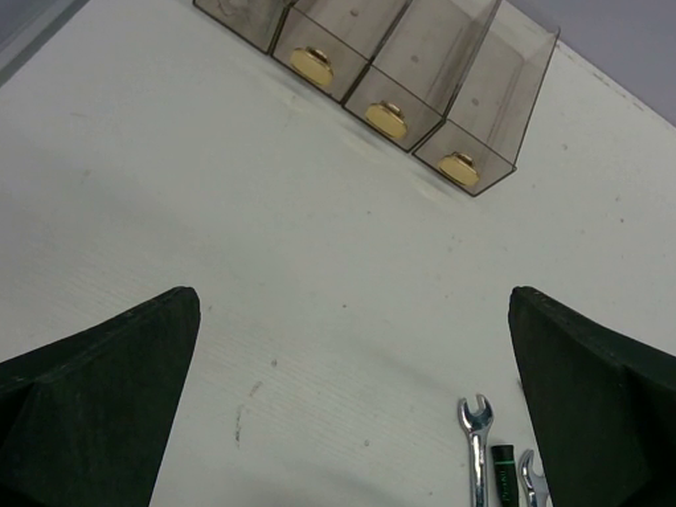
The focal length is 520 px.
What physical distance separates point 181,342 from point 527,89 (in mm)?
502

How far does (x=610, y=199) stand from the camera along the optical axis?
577 millimetres

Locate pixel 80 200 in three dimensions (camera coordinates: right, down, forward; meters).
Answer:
(-0.181, -0.037, 0.372)

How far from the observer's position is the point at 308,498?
1.198 feet

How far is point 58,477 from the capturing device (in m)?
0.088

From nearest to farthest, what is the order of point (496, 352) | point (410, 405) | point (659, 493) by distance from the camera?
point (659, 493) < point (410, 405) < point (496, 352)

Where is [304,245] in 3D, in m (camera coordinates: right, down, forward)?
(-0.026, -0.007, 0.422)

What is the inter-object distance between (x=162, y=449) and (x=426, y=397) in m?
0.319

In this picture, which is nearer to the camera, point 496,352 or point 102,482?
point 102,482

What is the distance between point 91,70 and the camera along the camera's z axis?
1.325ft

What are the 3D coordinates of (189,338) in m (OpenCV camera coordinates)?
(-0.041, 0.023, 0.146)

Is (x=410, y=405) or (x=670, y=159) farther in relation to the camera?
(x=670, y=159)

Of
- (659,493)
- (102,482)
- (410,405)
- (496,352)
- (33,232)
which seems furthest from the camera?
(496,352)

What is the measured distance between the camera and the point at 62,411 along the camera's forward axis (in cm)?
8.9

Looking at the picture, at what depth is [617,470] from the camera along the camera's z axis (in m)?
0.082

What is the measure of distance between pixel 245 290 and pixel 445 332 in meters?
0.173

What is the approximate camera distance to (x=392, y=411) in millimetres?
405

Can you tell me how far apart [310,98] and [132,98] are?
0.487 ft

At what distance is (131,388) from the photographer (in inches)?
4.42

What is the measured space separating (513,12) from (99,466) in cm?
62.3

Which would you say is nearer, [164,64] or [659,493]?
[659,493]

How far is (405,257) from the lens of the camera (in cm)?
45.2

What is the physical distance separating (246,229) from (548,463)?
1.058ft
